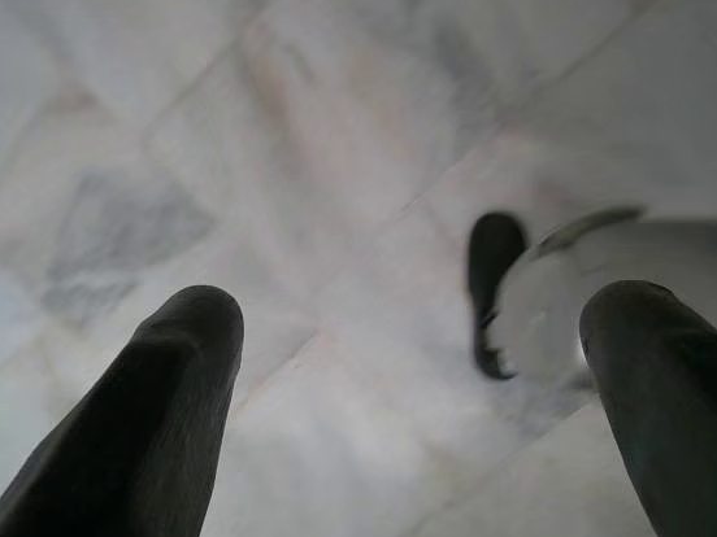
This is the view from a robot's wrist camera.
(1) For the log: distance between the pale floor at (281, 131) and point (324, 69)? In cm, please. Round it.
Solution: 8 cm.
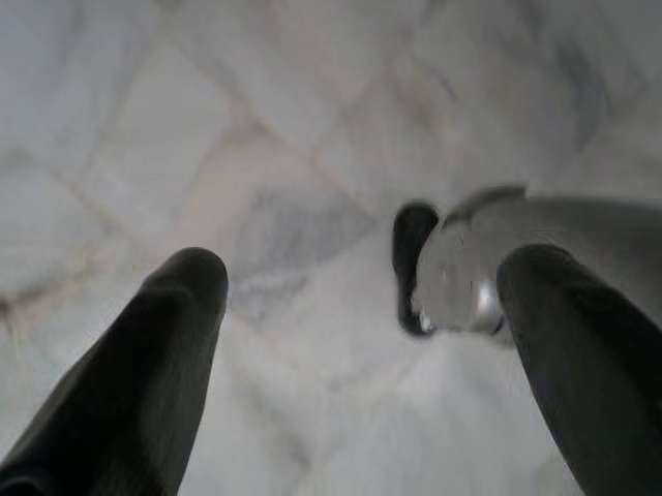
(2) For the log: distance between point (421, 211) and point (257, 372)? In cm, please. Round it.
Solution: 33 cm.
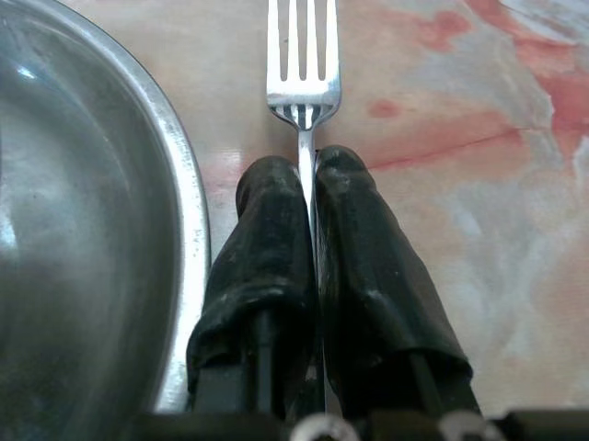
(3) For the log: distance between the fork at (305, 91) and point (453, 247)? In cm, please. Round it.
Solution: 7 cm.
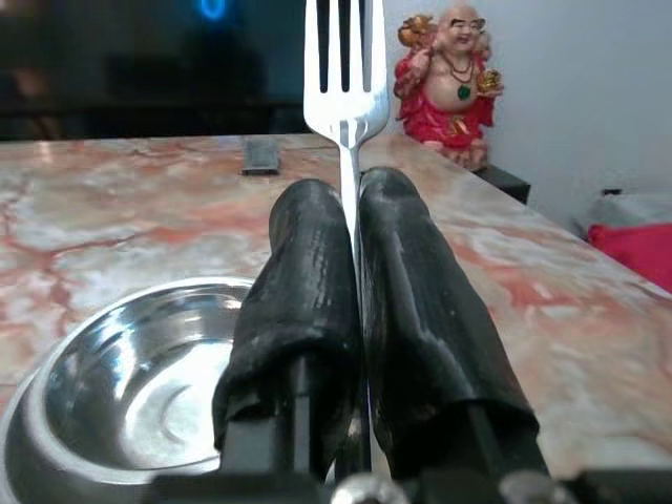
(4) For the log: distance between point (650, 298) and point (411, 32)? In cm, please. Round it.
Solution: 101 cm.
